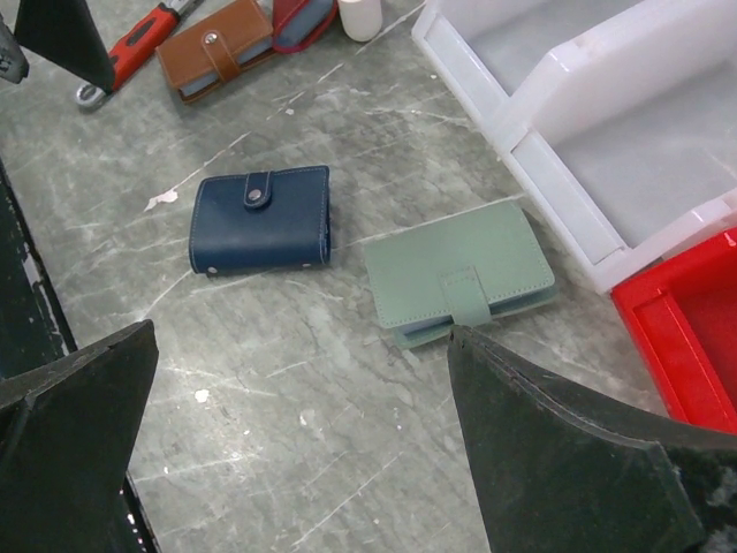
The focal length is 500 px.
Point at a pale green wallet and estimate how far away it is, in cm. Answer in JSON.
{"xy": [460, 271], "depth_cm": 30.7}
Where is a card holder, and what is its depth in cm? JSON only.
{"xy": [221, 46], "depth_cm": 43.8}
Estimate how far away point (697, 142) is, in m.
0.327
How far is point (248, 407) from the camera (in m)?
0.345
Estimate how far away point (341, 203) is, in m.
0.384
